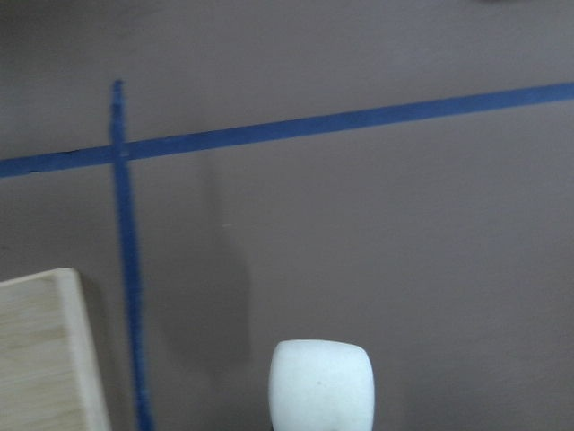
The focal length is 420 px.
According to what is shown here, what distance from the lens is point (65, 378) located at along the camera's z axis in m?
0.211

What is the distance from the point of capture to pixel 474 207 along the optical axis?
238 millimetres

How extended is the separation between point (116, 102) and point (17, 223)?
0.274 feet

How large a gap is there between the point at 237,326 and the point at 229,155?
94 mm

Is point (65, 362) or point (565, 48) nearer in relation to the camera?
point (65, 362)

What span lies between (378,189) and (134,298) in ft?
0.482

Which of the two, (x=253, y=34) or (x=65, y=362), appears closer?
(x=65, y=362)

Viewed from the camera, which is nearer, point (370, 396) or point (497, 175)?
point (370, 396)

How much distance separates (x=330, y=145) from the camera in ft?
0.778

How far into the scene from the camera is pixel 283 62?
0.785ft

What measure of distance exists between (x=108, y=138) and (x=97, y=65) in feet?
0.139

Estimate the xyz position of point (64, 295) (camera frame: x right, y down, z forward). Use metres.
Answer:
(-0.114, 0.040, 0.213)

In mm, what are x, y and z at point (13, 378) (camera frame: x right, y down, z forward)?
(-138, 81, 210)

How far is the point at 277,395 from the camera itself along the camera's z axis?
135mm

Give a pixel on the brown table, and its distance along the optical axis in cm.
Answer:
[404, 224], 23.6 cm

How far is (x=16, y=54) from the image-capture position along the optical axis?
0.227m

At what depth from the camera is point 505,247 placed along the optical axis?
0.237 meters

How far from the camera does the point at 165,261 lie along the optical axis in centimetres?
22.7
